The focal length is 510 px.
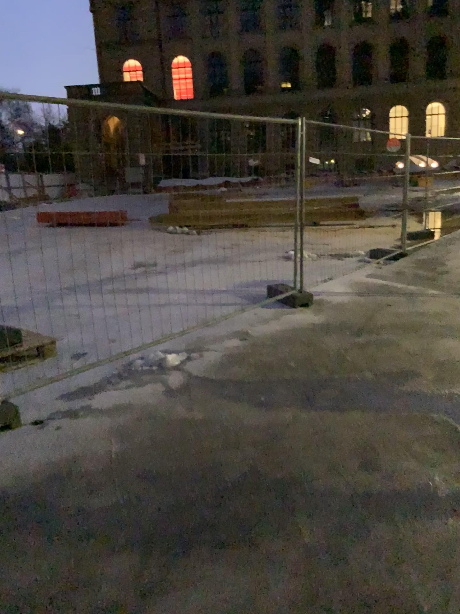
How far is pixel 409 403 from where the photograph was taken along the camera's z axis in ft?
10.7

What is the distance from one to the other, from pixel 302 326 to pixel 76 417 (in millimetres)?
2305

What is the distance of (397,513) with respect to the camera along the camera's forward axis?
224 cm

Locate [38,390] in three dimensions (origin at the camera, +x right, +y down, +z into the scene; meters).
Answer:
(-1.30, 0.62, 3.47)

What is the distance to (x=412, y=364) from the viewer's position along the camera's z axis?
389cm

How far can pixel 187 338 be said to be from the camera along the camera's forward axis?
14.7ft

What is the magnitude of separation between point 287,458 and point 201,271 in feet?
6.92

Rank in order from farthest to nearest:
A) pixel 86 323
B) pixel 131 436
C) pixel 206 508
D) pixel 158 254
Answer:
pixel 158 254, pixel 86 323, pixel 131 436, pixel 206 508

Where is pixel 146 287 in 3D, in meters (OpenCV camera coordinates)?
(-0.65, -0.10, 4.00)

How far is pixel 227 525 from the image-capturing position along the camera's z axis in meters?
2.20

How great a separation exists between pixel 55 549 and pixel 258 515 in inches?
33.9

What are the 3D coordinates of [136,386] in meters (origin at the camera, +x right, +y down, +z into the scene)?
(-0.66, 0.61, 3.63)

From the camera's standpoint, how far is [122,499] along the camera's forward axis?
239 centimetres

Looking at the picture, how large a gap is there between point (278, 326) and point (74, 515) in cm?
282

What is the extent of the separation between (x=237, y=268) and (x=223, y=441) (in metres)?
2.12

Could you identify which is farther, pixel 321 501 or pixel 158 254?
pixel 158 254

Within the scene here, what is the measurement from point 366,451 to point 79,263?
7.28 feet

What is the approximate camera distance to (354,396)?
3402mm

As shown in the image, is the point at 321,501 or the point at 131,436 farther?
the point at 131,436

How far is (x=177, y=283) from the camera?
13.9 ft

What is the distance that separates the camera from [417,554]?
6.56ft

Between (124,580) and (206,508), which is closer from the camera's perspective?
(124,580)

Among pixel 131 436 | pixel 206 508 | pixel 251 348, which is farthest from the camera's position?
pixel 251 348
